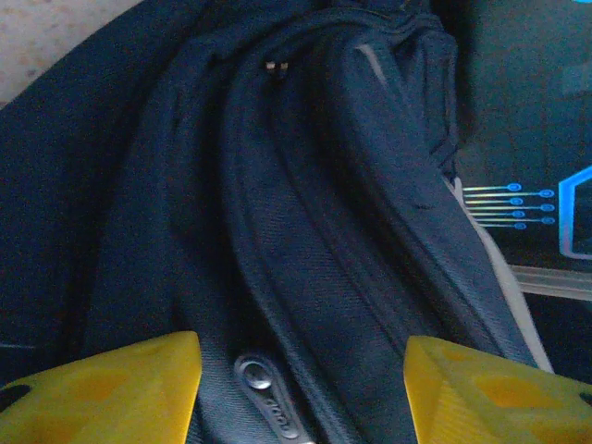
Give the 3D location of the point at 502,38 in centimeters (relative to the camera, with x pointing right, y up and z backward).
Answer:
(20.0, 17.7, -34.5)

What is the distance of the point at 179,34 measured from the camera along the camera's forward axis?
5.53 inches

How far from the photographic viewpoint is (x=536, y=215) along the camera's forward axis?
0.562 m

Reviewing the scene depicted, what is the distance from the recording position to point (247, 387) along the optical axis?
10.9cm

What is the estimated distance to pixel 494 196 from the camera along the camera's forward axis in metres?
0.556

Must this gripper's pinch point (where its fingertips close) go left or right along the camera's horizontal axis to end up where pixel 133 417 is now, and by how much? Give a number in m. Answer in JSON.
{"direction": "left", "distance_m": 0.028}

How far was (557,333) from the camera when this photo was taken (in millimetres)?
651

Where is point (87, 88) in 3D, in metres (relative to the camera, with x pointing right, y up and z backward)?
(-0.074, 0.047, -0.126)

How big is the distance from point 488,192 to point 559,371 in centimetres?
35.5

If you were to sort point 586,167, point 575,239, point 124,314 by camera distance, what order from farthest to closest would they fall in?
point 575,239, point 586,167, point 124,314

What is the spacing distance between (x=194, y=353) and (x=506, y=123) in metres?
0.465

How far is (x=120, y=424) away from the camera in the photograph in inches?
2.19

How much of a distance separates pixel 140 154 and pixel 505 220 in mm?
633

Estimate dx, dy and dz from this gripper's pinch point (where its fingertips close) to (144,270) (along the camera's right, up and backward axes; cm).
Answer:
(-4.5, 2.0, -1.1)

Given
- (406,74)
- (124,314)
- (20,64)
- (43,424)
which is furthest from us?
(406,74)

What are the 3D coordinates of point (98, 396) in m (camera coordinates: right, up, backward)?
(-0.037, -0.033, -0.068)

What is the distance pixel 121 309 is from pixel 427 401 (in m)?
0.083

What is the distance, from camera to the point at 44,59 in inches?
5.14

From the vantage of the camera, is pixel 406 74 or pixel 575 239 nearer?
pixel 406 74

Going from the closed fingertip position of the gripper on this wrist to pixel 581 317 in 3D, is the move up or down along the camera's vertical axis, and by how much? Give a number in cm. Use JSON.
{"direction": "down", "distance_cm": 13.9}

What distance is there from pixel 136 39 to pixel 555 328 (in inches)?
31.33

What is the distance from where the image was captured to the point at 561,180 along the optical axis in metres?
0.480

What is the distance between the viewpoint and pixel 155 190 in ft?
0.363

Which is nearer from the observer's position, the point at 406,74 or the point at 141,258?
the point at 141,258

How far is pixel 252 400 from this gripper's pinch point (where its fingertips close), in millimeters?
30

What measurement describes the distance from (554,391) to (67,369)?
9.0 cm

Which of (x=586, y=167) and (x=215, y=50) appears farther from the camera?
(x=586, y=167)
